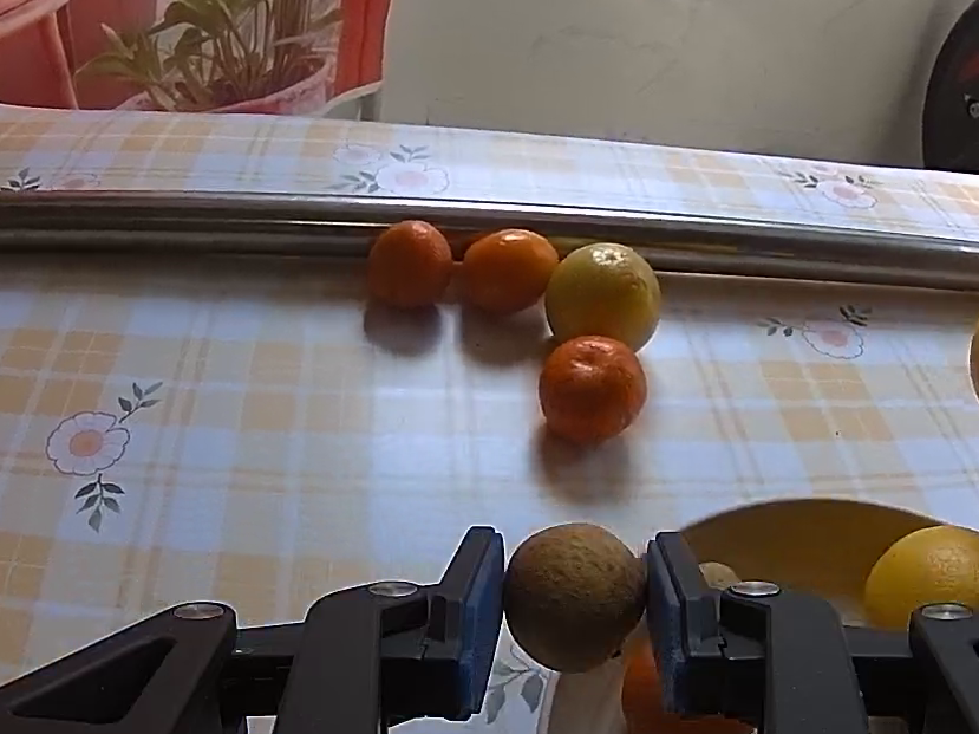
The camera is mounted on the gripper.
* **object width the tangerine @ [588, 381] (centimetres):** 4
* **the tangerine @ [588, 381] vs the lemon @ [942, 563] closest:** lemon
